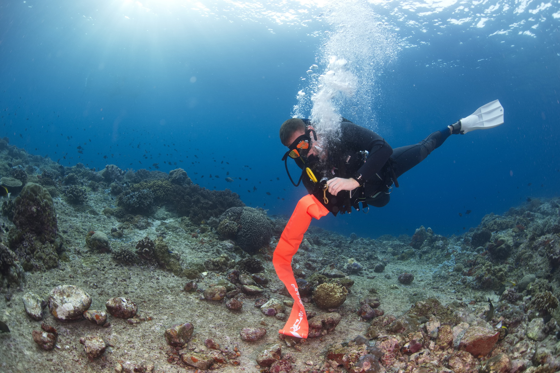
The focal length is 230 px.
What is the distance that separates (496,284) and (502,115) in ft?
14.9

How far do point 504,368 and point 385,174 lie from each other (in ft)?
10.5

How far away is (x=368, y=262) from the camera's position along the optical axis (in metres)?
10.2

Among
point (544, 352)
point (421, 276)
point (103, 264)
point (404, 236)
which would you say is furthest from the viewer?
point (404, 236)

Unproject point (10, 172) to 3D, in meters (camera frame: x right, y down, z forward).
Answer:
(-12.57, -0.63, 10.86)

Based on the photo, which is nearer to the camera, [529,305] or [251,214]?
[529,305]

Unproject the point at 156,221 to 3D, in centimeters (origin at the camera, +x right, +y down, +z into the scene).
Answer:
(-466, 132, 882)

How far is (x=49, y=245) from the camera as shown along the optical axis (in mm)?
4438

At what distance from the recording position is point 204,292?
4594 mm

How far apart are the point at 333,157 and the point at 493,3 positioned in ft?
84.7

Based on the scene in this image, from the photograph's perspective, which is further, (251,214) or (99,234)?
(251,214)

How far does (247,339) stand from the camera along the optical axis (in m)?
3.50

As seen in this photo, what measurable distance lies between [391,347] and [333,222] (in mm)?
38174

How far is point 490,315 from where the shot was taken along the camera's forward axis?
3490 mm

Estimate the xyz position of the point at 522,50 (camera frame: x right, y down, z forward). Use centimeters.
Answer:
(2407, -1352, 2312)

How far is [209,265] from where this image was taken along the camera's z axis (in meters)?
5.81

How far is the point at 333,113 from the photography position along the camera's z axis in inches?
199

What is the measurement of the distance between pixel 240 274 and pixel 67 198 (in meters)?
7.31

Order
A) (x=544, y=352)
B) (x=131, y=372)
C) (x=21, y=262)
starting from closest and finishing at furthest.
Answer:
1. (x=544, y=352)
2. (x=131, y=372)
3. (x=21, y=262)

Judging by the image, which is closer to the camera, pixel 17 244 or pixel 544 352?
pixel 544 352

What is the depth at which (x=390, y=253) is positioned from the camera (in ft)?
40.8

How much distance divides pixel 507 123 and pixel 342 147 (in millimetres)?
70118

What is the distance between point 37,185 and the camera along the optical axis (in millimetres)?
4973
